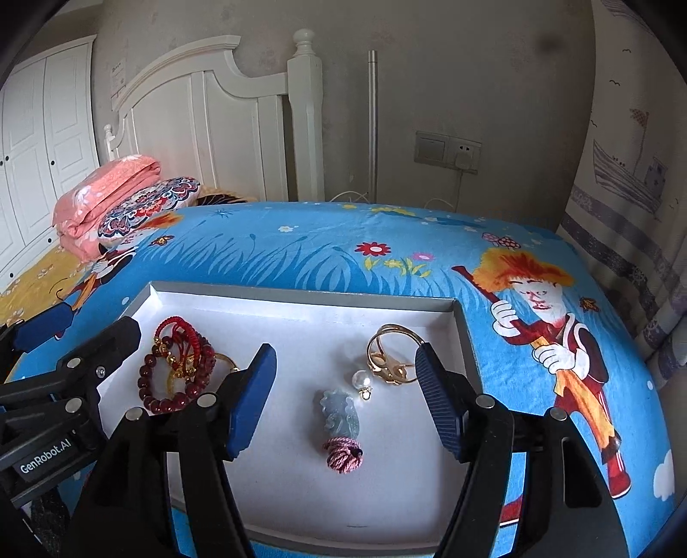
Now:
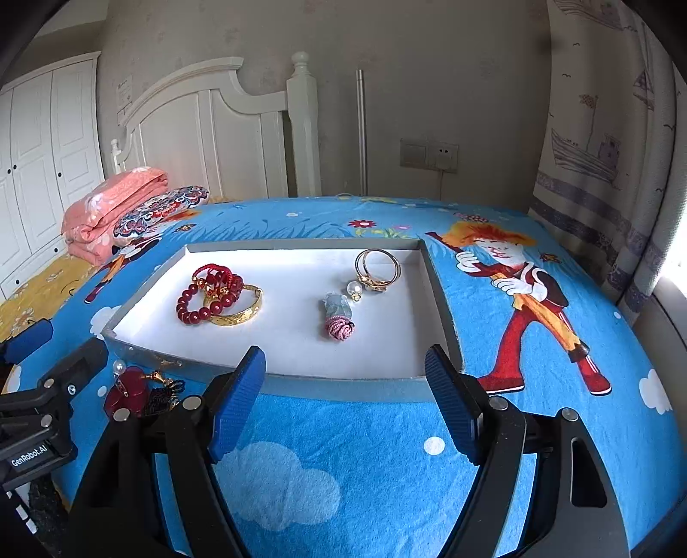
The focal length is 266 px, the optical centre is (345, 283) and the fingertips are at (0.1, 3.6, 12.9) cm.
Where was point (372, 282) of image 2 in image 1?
[388, 371]
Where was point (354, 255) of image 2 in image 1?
[365, 322]
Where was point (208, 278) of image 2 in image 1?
[174, 339]
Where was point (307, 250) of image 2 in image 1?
[302, 305]
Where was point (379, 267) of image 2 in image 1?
[398, 345]
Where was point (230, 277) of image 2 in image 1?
[197, 343]
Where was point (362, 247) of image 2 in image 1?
[375, 306]
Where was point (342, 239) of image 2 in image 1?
[349, 287]
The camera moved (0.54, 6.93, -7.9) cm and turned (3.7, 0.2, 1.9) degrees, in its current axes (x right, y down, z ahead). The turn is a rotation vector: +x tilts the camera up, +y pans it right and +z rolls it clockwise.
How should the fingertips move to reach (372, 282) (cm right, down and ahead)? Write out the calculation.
Match in image 1: (388, 371)
Lens distortion: small
With the camera's turn undone = (388, 371) rotated by (-3.7, -0.2, -1.9) degrees = (391, 389)
Disparity in y = 389 - 282 = 107 px
Pixels from centre = 389 - 283 = 106 px
Depth = (focal length * move down - pixels from centre * move ahead) / disparity = (266 * 6.93 - 106 * (-7.9)) / 107 = (1843.38 - (-837.4)) / 107 = 2680.78 / 107 = 25.1 cm
Right of the camera = (x - centre x) * depth / focal length = (372 - 345) * 25.1 / 266 = 2.5 cm
Down from the camera = (y - centre y) * depth / focal length = (282 - 283) * 25.1 / 266 = -0.1 cm
Offset = (right, down, depth) - fingertips = (2.5, -0.1, 25.1) - (0.1, 3.6, 12.9) = (2.4, -3.7, 12.2) cm
Would closing now pinch that exact spot? no
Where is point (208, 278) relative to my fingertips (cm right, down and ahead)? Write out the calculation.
Match in image 1: (174, 339)
Lens distortion: too large to triangulate
Depth ~ 25.4 cm
Right of the camera ~ -14.5 cm
Down from the camera ~ -0.5 cm
Offset = (right, down, depth) - fingertips = (-14.5, -0.5, 25.4) - (0.1, 3.6, 12.9) = (-14.6, -4.1, 12.5) cm
Would closing now pinch that exact spot? no
